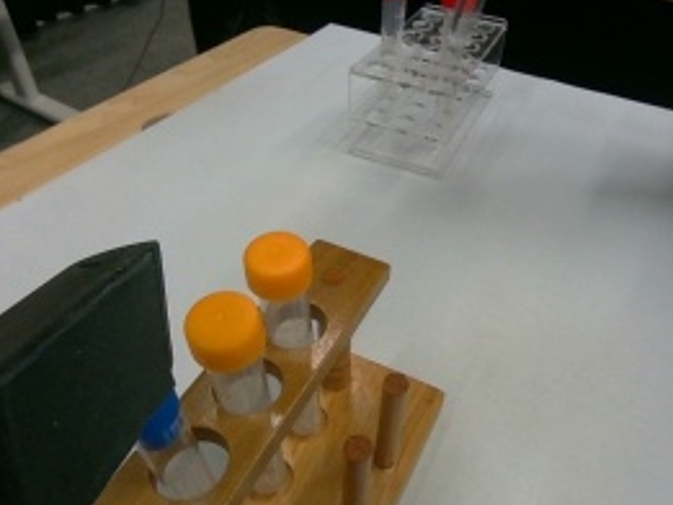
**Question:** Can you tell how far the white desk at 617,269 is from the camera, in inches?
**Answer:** 14 inches

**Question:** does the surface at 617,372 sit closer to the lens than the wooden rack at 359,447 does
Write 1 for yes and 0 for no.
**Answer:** 0

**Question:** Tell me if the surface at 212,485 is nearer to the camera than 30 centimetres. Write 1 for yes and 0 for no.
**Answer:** 1

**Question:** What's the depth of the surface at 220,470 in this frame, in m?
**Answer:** 0.17 metres

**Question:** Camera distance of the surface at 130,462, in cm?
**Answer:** 17 centimetres

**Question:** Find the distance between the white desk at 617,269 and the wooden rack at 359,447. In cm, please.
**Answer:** 24 centimetres

